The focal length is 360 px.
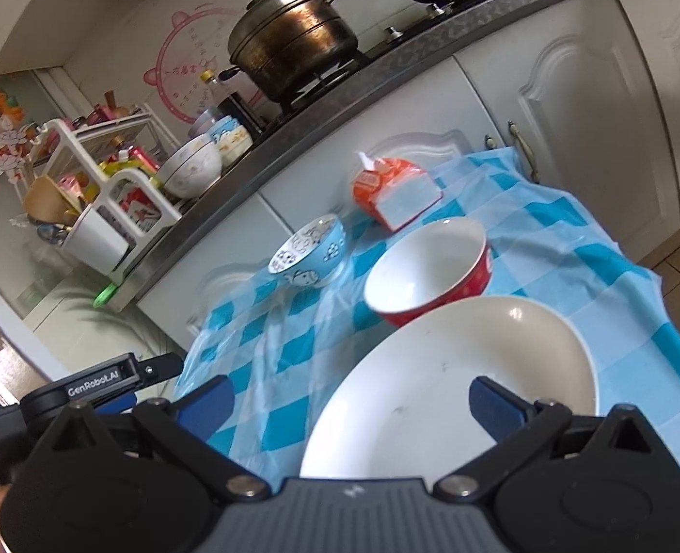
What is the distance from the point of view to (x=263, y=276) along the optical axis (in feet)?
2.126

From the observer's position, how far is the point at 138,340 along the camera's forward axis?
0.752 metres

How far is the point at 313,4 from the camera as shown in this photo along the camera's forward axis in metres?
0.576

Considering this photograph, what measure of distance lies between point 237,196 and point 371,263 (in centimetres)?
27.0

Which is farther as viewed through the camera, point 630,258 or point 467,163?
point 630,258

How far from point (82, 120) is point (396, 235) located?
0.768 metres

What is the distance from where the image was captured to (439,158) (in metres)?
0.557

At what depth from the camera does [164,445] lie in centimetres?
6.6

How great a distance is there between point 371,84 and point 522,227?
317 millimetres

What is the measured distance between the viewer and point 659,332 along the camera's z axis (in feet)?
0.497

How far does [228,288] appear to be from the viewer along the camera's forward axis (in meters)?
0.681

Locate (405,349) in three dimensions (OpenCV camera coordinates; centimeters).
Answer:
(4.5, 4.9, 24.1)

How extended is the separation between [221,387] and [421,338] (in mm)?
154

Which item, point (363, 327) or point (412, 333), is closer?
point (412, 333)

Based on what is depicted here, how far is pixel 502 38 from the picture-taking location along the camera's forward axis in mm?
450

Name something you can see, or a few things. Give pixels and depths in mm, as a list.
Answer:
- red bowl [428, 270]: 319 mm
- white plate [452, 382]: 209 mm
- table [598, 265]: 219 mm
- blue bowl [309, 258]: 435 mm
- orange packet [394, 187]: 448 mm

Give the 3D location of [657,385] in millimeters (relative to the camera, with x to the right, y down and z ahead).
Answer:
(173, 57, 133)

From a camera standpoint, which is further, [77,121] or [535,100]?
[77,121]
